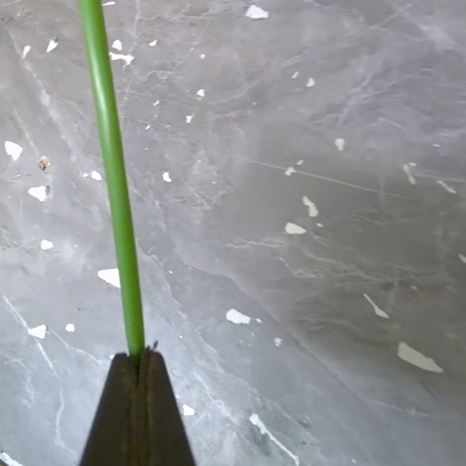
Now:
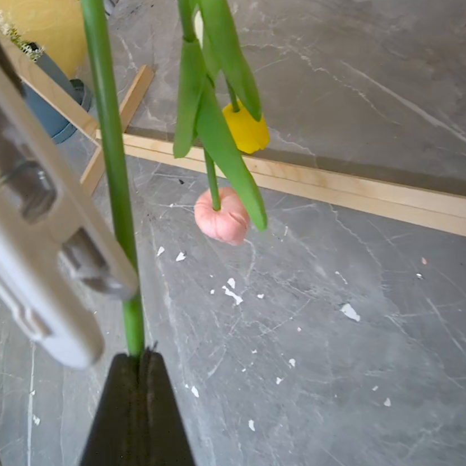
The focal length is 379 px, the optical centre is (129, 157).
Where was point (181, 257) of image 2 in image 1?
[52, 45]
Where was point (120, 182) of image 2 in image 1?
moved
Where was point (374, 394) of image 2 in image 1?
[295, 81]
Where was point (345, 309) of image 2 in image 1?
[251, 11]
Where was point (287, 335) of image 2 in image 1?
[190, 68]
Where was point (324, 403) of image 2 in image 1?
[242, 116]
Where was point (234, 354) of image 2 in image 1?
[134, 116]
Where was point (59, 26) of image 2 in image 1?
out of view
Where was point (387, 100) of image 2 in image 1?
out of view
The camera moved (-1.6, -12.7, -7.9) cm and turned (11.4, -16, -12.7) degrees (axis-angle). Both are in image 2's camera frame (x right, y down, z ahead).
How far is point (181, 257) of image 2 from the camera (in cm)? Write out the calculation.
Match in image 1: (52, 45)
Lens distortion: small, but non-square pixels can throw off triangulation
Depth by eye: about 41.5 cm
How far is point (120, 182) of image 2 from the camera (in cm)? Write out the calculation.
Match in image 1: it moved, so can't triangulate
Depth by eye: about 8.6 cm
